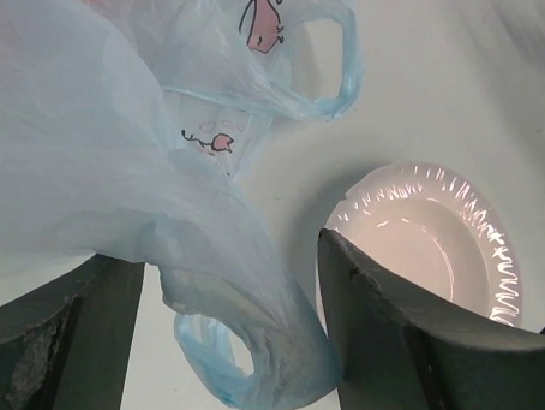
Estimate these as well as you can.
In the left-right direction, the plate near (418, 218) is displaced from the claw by 16.4 centimeters right.
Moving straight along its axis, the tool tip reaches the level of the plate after 15.5 centimeters.
